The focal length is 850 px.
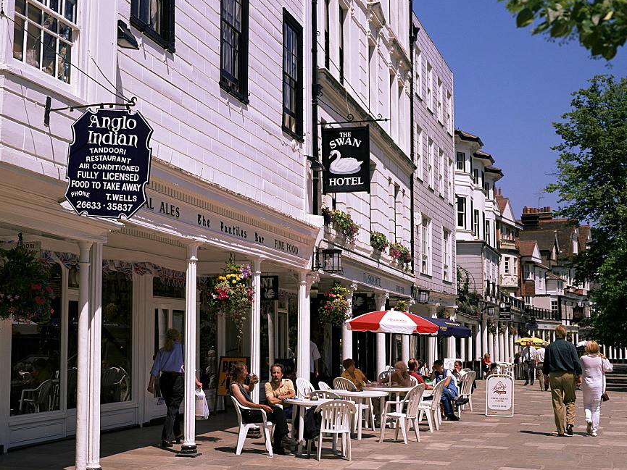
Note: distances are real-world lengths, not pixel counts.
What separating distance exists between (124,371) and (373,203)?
10.7 meters

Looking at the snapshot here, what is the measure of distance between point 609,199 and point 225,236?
2999 cm

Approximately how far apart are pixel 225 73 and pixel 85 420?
6.43 meters

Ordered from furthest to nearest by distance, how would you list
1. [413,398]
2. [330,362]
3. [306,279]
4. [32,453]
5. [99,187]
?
[330,362]
[306,279]
[413,398]
[32,453]
[99,187]

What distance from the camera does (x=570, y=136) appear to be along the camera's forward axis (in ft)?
132

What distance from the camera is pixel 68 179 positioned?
828cm

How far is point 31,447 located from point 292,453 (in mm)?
3786

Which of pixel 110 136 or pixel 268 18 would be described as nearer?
pixel 110 136

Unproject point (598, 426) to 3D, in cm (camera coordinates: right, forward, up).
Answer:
(548, 1622, -369)

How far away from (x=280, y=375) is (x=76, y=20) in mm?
6130

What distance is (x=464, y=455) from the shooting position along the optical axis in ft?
41.2

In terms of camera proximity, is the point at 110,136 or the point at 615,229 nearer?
the point at 110,136

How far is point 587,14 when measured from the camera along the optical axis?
3.63 meters

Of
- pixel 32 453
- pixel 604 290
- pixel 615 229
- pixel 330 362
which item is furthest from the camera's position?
pixel 615 229

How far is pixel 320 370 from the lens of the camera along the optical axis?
75.8 feet

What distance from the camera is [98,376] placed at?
31.4 feet

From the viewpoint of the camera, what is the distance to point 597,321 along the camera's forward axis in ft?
107

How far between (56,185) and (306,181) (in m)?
9.74

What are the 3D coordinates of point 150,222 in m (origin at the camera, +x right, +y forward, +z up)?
(-2.06, 10.73, 0.16)

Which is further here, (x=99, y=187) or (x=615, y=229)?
(x=615, y=229)

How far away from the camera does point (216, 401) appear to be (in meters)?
18.4

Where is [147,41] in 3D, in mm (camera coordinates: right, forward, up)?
(-2128, 10856, 2481)

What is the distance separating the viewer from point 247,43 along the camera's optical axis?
47.2 feet
